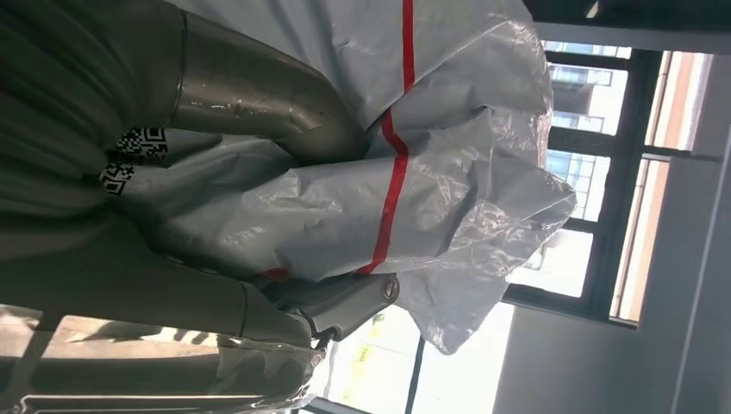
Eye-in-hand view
Distance of the surface at (x=644, y=259) from the lens in metres? Round it. Reply in plain English.
Somewhere near 2.7 metres.
distance from camera to the surface at (x=666, y=370) in metres? Round it. Reply in plain English.
About 2.6 metres.
How far from the camera would you say the surface at (x=706, y=148) is in metres? Round it. Reply in plain English.
Roughly 2.6 metres.
How far does the surface at (x=487, y=366) lie from the point of view of this shot in metres? Round it. Reply in plain English.
Depth: 3.0 metres.
Between the surface at (x=631, y=330) and the surface at (x=487, y=366), what's the distance in metres? Round it. Reply in plain English.
Around 1.1 metres, point to point.
Give an estimate of the distance between the surface at (x=644, y=259) and the surface at (x=666, y=370). Give it in metres. Round it. Reply in plain English.
Around 0.8 metres.
What's the camera's distance to the surface at (x=631, y=330) in metres? Round it. Reply in plain English.
Somewhere near 2.7 metres.
